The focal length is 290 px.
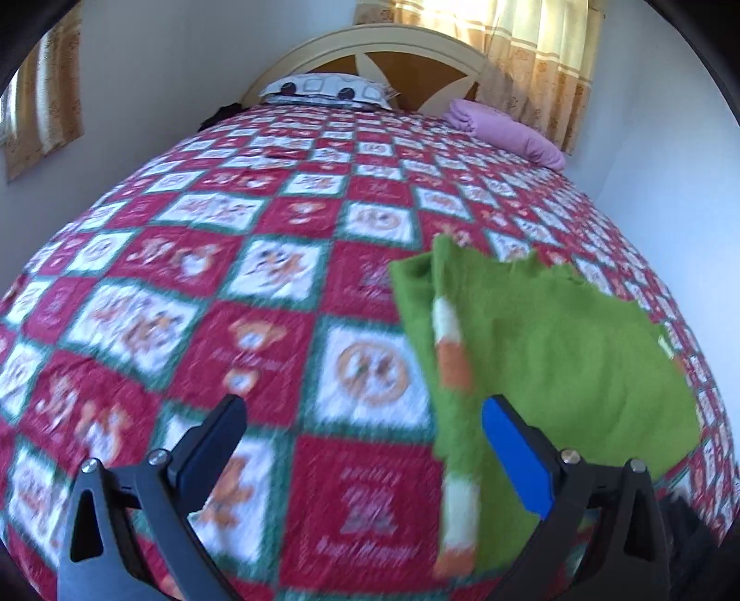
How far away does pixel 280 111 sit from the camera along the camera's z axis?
0.864 m

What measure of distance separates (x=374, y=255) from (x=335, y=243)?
42 mm

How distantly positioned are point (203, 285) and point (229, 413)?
6.83 inches

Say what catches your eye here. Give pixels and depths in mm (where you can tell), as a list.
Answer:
- headboard [370, 44]
- patterned pillow [323, 90]: 947 mm
- small sweater [555, 351]: 211 mm
- pink pillow [508, 134]: 900 mm

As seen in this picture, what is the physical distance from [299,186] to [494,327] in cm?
31.4

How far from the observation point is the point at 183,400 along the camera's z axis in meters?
0.153

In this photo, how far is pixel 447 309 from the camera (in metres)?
0.199

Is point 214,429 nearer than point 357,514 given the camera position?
Yes

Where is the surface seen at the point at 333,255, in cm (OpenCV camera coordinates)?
(-2.7, -5.7, 26.8)

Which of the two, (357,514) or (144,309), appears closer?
(357,514)

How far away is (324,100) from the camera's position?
969 millimetres

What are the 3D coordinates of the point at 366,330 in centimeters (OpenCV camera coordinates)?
(0.4, 1.2, 21.5)

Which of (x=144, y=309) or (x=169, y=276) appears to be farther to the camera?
(x=169, y=276)

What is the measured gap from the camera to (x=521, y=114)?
1138 millimetres

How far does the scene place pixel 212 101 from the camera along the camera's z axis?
116.7 centimetres

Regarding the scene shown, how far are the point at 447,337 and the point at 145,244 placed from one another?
0.325 meters

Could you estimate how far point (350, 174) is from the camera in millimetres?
411

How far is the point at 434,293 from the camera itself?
213 millimetres
